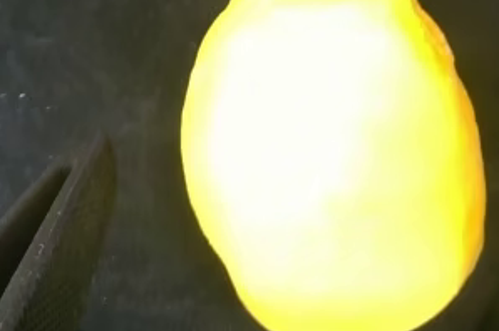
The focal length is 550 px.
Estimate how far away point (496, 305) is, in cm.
16.1
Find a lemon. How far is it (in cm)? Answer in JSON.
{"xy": [332, 159], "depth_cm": 9.0}
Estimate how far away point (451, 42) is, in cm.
13.1
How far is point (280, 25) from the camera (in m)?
0.090
